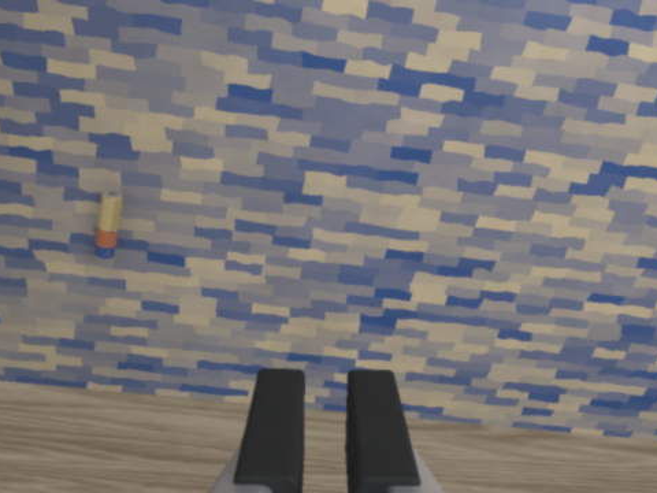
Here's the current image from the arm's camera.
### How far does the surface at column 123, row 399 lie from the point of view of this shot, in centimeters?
I'd say 128.6 centimeters.

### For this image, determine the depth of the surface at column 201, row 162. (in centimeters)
It's 37.5 centimeters away.

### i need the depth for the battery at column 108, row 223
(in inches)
The depth is 14.9 inches.

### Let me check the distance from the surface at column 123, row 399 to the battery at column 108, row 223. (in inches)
About 41.3 inches.

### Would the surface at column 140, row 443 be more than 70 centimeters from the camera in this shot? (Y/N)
Y

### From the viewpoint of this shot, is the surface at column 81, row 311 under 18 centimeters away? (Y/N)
N

